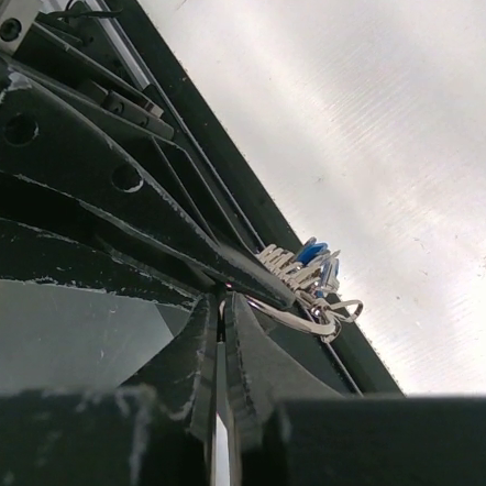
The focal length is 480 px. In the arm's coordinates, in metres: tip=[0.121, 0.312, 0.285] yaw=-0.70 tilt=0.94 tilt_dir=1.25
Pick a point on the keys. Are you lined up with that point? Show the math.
Keys: pixel (298, 272)
Spot straight below the gripper: (322, 272)
Offset right in the image ~ -0.010 m
Offset up in the image ~ 0.001 m
Image right, in the arm's axes = (cos(yaw), sin(yaw)) = (cos(-0.70), sin(-0.70)) = (0.765, -0.644)
Image up, in the arm's axes = (-sin(yaw), cos(yaw)) = (0.644, 0.765)
Move = offset right * image right + offset up * image up = -0.010 * (0.765, -0.644) + 0.001 * (0.644, 0.765) = (-0.007, 0.007) m
Target = tip + move = (0.121, 0.312) + (-0.007, 0.007) = (0.114, 0.319) m
Distance to move = sqrt((-0.007)**2 + 0.007**2) = 0.010 m
Lined up (within 0.02 m)? 0.010 < 0.02, so yes
